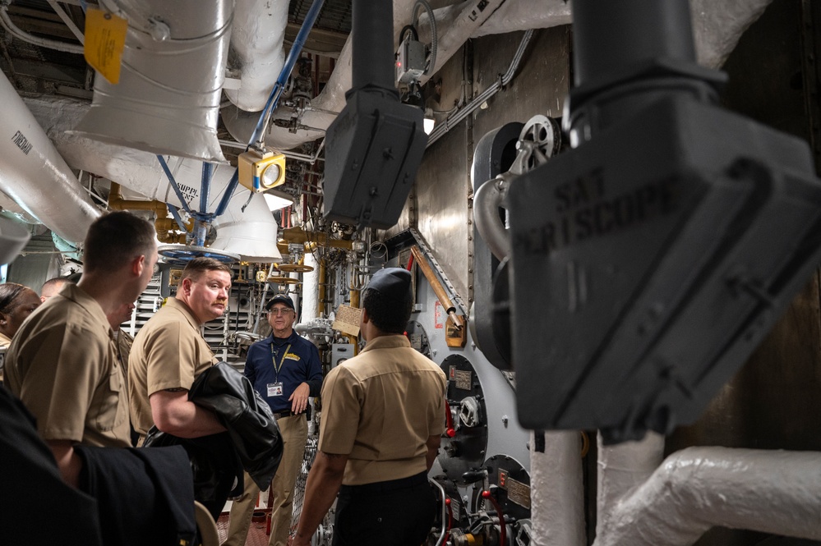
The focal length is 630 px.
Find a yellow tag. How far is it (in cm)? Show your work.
Pixel: (104, 43)
Opposite edges: (101, 10), (109, 82)
Size in the image = sqrt((109 - 101)^2 + (82 - 10)^2) = 72 px
Actual size: about 15.0 cm
Distance from the camera = focal length * actual size / size in the image = 630 * 15.0 / 72 = 131.2 cm
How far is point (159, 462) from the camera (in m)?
1.186
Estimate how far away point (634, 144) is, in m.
0.624
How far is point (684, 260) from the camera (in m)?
0.619
